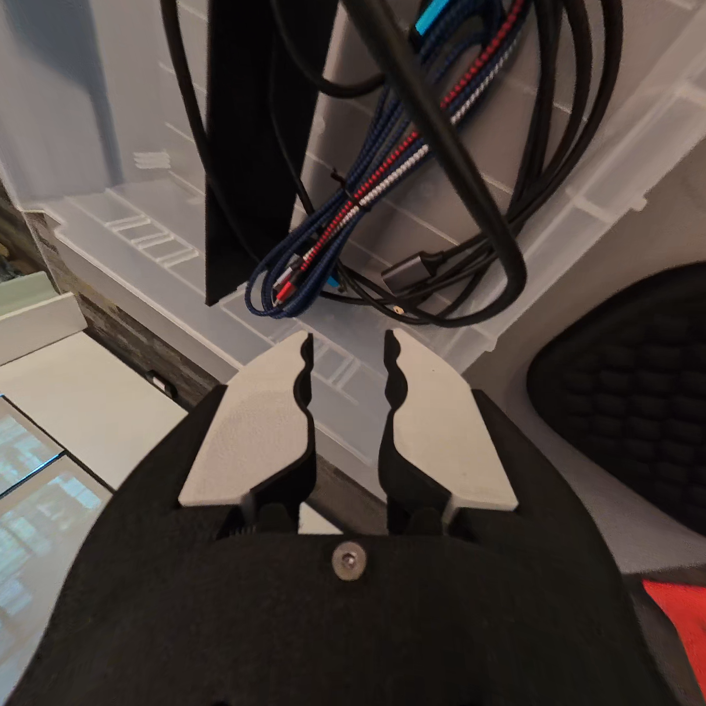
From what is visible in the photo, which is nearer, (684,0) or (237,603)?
(237,603)

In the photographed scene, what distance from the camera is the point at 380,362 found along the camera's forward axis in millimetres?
203

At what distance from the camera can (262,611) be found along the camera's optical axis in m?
0.044

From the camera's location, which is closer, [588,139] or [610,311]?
[588,139]

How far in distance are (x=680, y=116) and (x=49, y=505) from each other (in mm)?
3016

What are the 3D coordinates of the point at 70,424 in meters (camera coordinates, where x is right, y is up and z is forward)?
(-2.131, -0.537, 2.234)

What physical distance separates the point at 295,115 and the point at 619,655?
209 mm

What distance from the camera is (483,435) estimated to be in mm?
78

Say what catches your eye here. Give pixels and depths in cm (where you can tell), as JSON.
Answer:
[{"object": "black divider", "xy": [248, 153], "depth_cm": 14.2}, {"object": "grey plug", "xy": [405, 273], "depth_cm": 18.8}, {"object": "clear plastic bin", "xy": [596, 214]}]

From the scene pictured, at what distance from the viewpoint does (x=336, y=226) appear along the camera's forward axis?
15.8cm

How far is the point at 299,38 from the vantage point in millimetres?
126

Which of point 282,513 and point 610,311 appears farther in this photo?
point 610,311

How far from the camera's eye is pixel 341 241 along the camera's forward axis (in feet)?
0.535

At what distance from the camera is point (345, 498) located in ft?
6.938

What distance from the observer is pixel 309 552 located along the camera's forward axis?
0.050 meters

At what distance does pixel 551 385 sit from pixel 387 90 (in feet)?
0.590

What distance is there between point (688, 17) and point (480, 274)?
0.108 meters

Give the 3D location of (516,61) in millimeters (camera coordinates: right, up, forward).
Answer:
(69, 124, 126)
